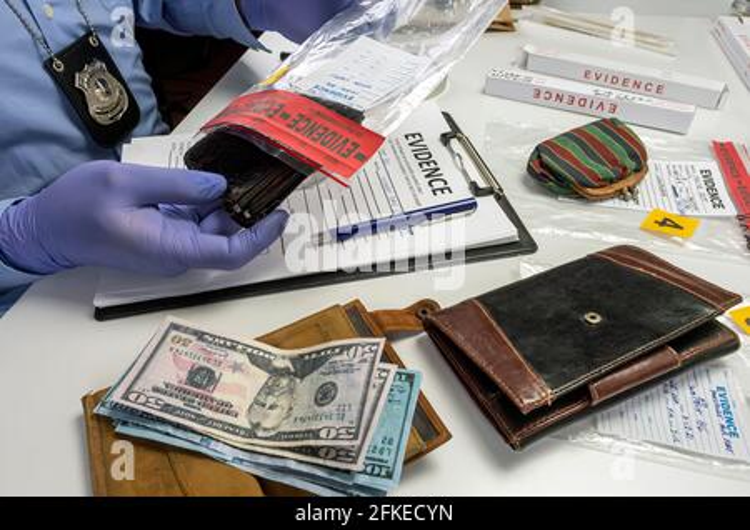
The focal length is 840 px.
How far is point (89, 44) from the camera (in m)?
0.661
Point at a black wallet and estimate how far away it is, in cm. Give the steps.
Position in the image: (579, 337)
Opposite edges: (455, 370), (739, 297)
Apparent size = √((739 - 455)² + (370 - 297)²) = 293 px
Real size ≈ 17.5 cm
Distance from the camera = focal length · real size / apparent size = 840 · 17.5 / 293 = 50.2 cm
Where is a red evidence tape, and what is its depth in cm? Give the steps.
Position in the image: (302, 130)
Opposite edges: (229, 105), (374, 154)
Apparent size = √((374 - 229)² + (154 - 105)²) = 153 px
Real size ≈ 10.2 cm
Distance from the camera = focal length · real size / apparent size = 840 · 10.2 / 153 = 56.0 cm
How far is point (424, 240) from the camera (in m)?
0.599
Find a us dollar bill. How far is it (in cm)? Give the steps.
Position in the image: (304, 472)
Opposite edges: (120, 432), (404, 445)
Apparent size = √((404 - 120)² + (445 - 432)²) = 284 px
Real size ≈ 15.9 cm
Distance from the camera = focal length · real size / apparent size = 840 · 15.9 / 284 = 47.0 cm
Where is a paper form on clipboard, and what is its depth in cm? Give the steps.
Position in the image: (315, 210)
Opposite edges: (102, 274), (505, 214)
Apparent size = √((505 - 102)² + (274 - 214)²) = 407 px
Real size ≈ 28.7 cm
Distance from the camera = focal length · real size / apparent size = 840 · 28.7 / 407 = 59.2 cm
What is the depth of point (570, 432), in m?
0.502
